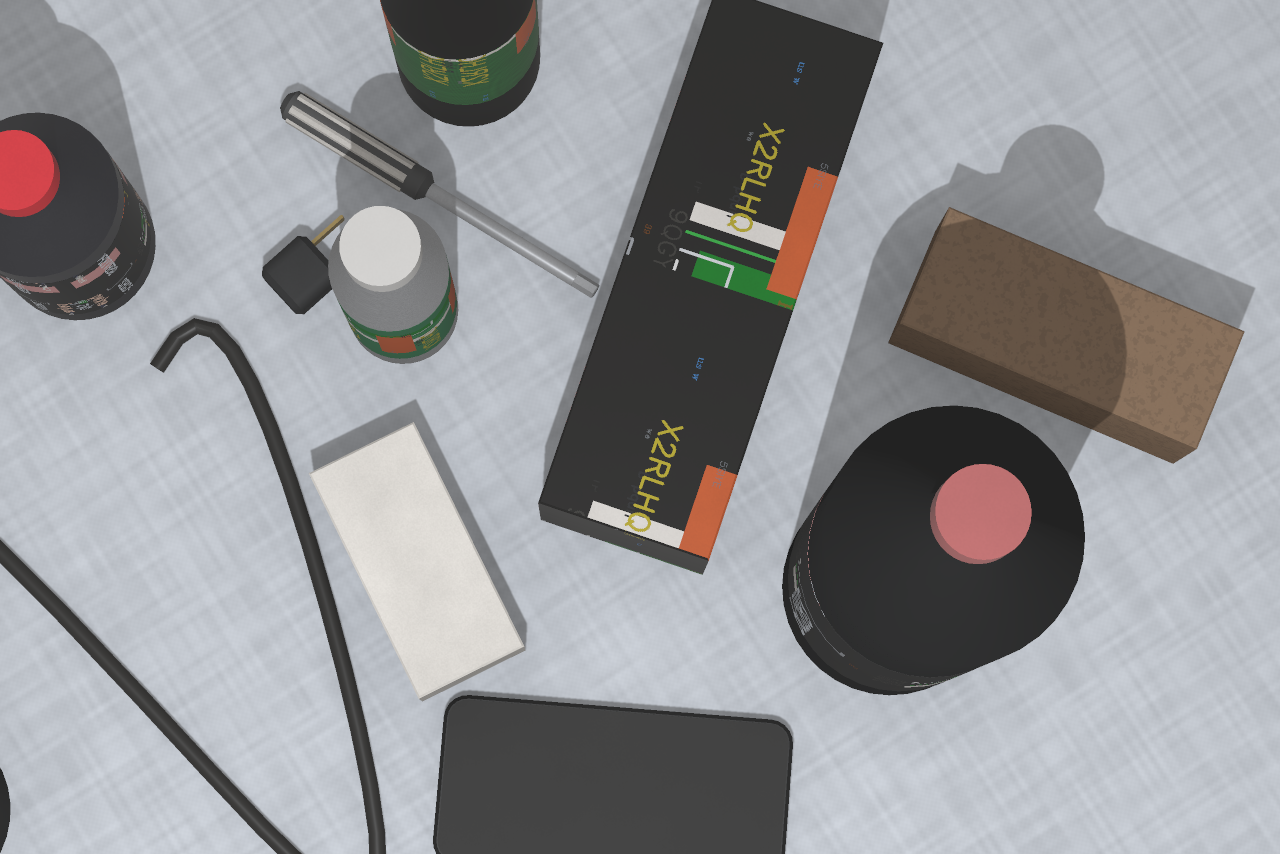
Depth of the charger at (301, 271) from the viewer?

The depth is 1.28 meters.

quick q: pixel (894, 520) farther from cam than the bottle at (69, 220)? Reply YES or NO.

NO

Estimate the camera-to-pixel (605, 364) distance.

About 1.22 meters from the camera.

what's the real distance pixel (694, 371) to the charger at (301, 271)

Around 0.17 meters.

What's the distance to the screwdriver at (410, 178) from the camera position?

I'd estimate 1.29 meters.

